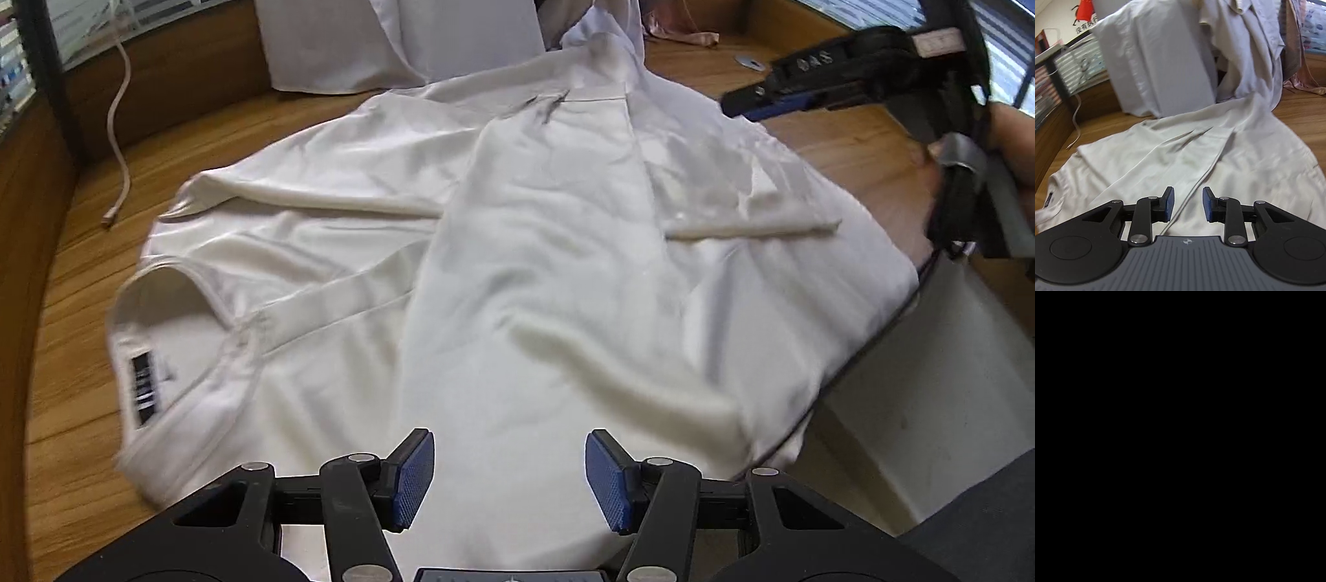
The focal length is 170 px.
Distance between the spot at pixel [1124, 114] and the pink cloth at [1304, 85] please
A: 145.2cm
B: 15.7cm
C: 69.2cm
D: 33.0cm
C

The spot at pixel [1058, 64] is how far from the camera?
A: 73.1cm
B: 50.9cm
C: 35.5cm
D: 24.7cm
B

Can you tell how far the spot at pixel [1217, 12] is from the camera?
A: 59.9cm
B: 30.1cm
B

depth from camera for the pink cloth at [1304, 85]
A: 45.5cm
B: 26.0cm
A

